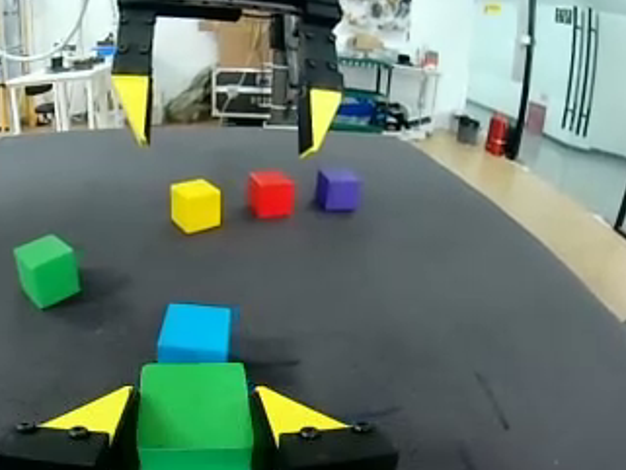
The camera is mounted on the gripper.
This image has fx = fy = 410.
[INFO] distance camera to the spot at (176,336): 164 millimetres
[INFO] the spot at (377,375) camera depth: 201 millimetres
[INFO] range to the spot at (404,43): 4426 millimetres
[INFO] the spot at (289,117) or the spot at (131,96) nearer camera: the spot at (131,96)
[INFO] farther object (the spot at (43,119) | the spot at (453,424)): the spot at (43,119)
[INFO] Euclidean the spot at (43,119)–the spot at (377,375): 4299 millimetres
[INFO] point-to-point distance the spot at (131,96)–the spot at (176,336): 123 millimetres
